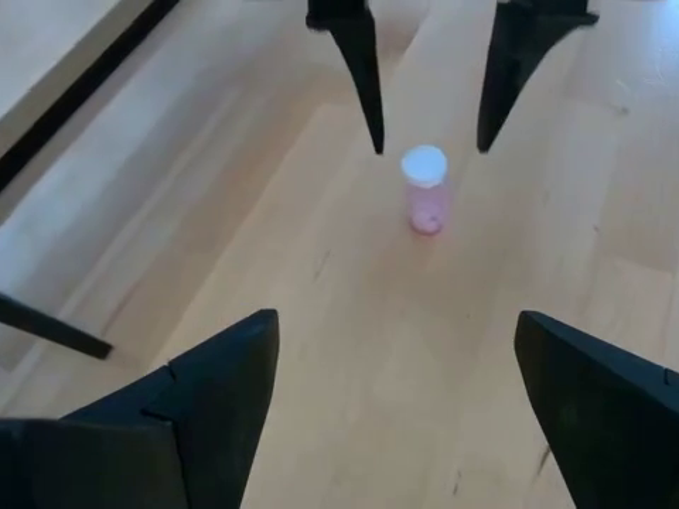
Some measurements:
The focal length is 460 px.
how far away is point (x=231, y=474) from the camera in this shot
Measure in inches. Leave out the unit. 3.2
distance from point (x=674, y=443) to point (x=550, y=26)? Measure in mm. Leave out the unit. 192
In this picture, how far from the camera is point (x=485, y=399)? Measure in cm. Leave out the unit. 25.1
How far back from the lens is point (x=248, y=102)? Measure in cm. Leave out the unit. 41.7
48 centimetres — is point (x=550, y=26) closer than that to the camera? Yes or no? Yes.
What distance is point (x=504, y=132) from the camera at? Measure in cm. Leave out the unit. 34.4
